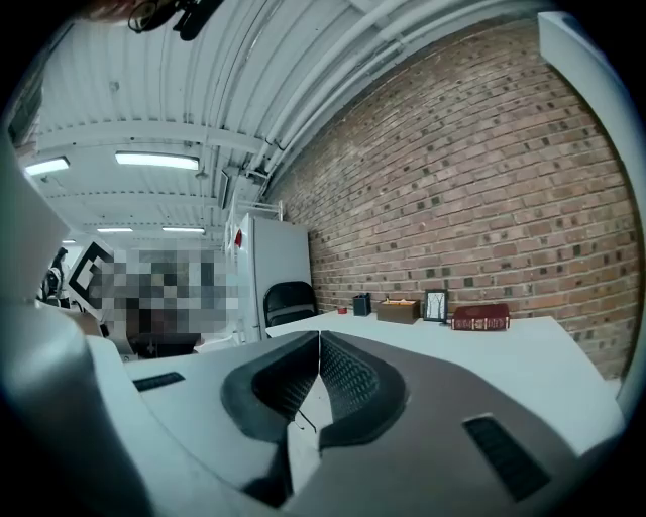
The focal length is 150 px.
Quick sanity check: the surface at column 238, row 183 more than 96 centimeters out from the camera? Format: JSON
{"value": true}

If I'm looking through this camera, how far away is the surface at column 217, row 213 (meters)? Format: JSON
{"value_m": 3.548}

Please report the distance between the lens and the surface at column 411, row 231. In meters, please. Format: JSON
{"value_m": 0.762}

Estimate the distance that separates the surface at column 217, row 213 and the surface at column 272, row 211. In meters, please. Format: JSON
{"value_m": 2.654}

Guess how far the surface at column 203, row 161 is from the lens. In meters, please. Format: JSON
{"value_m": 1.676}

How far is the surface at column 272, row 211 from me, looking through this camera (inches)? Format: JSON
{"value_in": 78.5}

